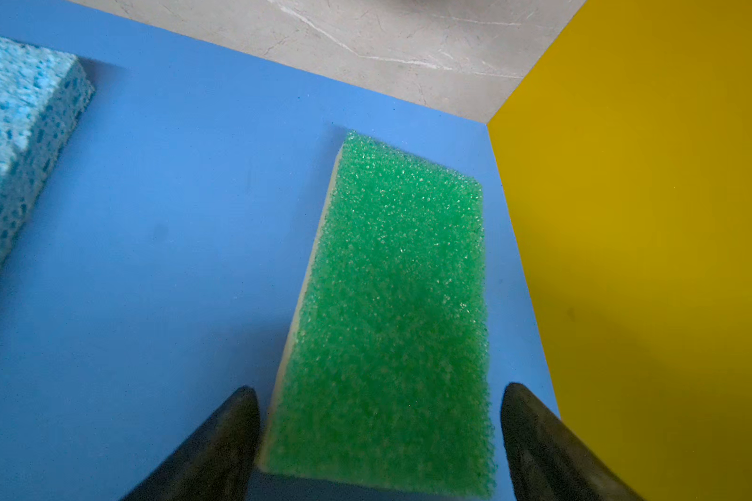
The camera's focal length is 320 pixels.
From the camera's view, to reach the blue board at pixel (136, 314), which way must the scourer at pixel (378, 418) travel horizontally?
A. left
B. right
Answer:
A
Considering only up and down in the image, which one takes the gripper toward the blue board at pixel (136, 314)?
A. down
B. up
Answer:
B
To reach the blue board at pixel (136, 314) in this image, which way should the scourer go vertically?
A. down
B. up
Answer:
B
